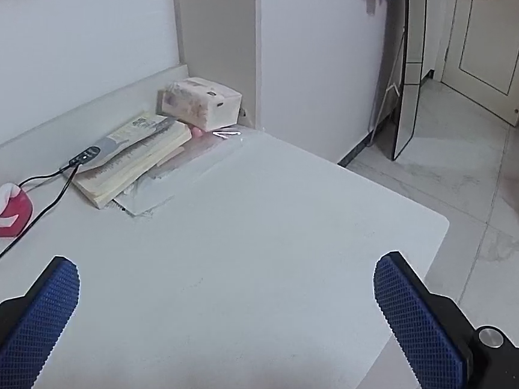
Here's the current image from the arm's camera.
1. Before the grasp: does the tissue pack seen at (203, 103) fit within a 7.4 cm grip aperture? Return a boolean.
False
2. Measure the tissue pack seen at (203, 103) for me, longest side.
Roughly 15.2 cm
